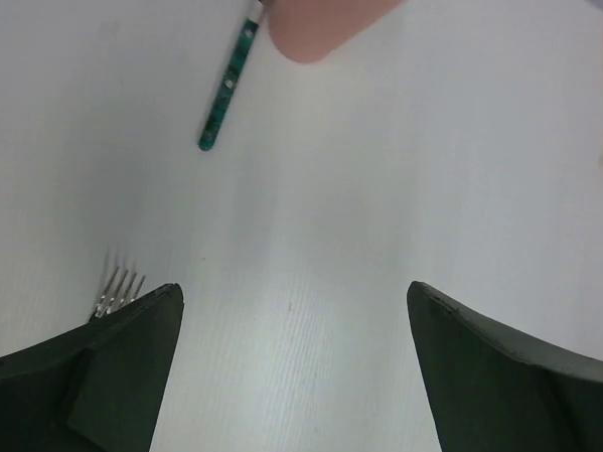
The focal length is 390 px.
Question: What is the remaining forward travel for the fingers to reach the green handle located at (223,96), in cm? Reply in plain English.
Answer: To be level with the green handle located at (223,96), the gripper must still advance 21.2 cm.

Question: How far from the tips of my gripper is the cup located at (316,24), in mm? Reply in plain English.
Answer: The straight-line distance between the gripper tips and the cup located at (316,24) is 225 mm.

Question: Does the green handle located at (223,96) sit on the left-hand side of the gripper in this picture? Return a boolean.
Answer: True

